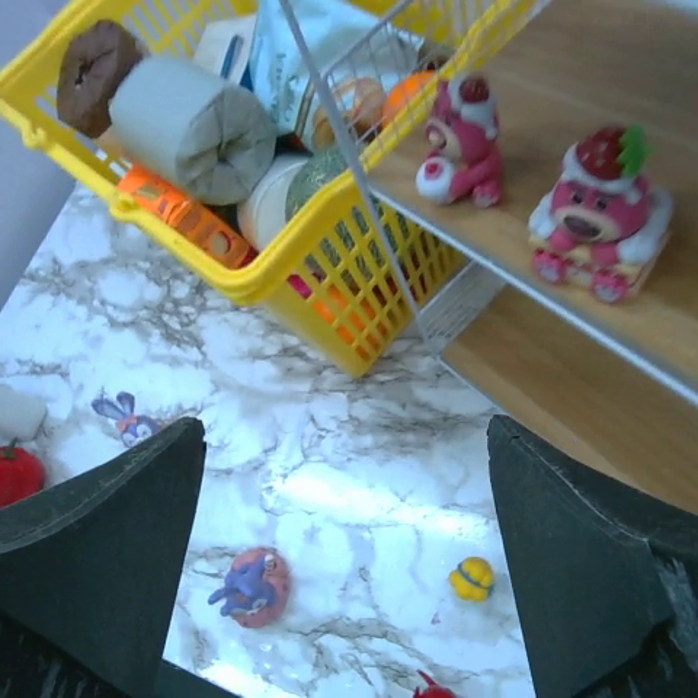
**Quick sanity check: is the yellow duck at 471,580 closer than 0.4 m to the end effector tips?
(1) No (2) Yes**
(2) Yes

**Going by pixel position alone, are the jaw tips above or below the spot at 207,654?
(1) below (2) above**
(2) above

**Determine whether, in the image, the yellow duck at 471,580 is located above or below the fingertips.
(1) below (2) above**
(1) below

